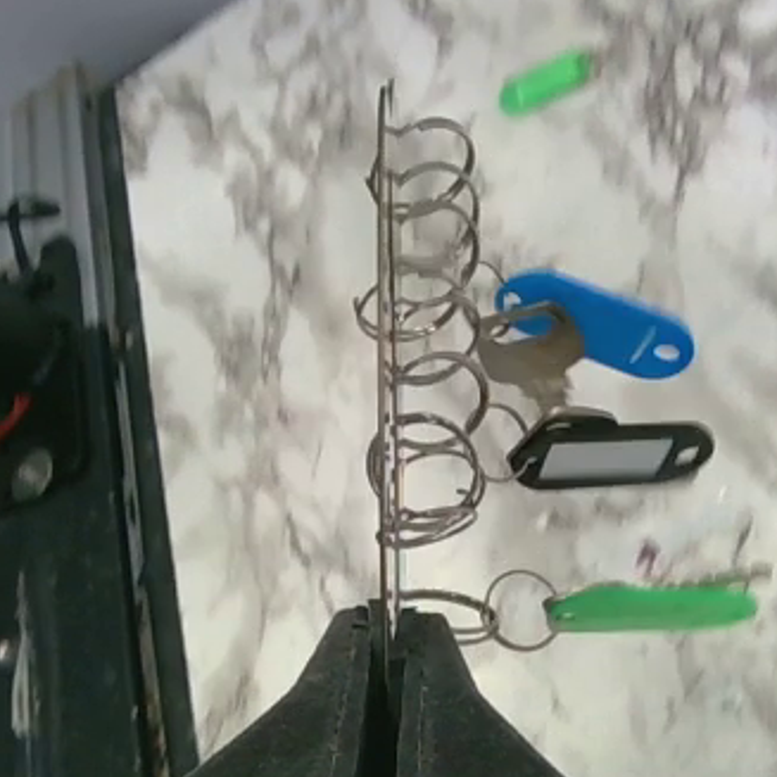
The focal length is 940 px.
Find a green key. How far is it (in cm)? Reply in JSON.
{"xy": [652, 609], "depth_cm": 33.4}
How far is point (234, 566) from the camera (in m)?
0.434
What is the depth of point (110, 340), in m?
0.548
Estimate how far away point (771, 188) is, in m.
0.385
